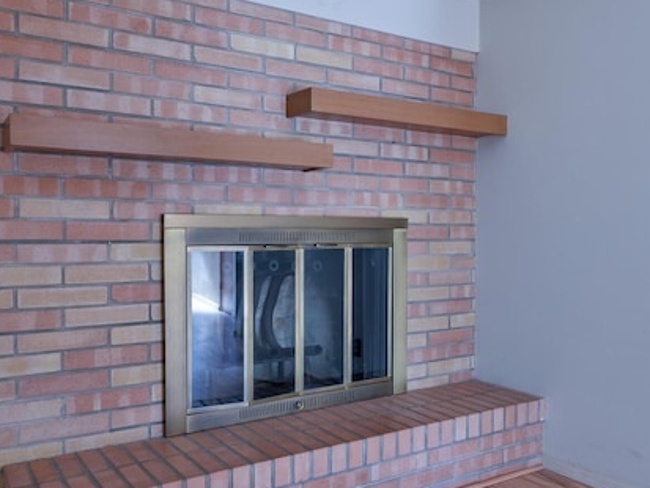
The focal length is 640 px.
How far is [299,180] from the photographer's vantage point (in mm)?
2549

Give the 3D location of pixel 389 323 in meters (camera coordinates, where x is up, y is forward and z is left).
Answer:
(-0.34, 2.78, -0.28)

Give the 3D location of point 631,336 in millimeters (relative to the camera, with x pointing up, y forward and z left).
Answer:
(-343, 2370, -1144)

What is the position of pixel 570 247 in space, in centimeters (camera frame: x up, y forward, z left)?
(-2, 261, -101)

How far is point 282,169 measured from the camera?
8.18 ft

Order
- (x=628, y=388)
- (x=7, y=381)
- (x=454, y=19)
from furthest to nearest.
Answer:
(x=454, y=19) → (x=628, y=388) → (x=7, y=381)

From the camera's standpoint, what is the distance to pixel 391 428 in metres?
2.33

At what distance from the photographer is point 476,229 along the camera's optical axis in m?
3.07

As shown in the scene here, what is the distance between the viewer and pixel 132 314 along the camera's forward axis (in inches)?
86.3

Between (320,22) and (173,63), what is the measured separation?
2.16ft

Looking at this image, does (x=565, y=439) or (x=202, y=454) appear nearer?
(x=202, y=454)

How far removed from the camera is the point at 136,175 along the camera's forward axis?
7.18 feet

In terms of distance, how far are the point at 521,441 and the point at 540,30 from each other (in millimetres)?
1743

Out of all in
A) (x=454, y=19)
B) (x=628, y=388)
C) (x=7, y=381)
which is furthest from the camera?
(x=454, y=19)

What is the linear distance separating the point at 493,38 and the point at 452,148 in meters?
0.54

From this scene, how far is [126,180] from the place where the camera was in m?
2.17

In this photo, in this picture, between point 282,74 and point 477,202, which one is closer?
point 282,74

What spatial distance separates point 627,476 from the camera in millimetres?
2398

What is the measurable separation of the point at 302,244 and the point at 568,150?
1.15m

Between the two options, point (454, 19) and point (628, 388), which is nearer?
point (628, 388)

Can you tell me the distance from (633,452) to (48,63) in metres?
2.45

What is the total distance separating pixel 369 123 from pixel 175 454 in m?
1.48

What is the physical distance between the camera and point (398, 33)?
2800 mm
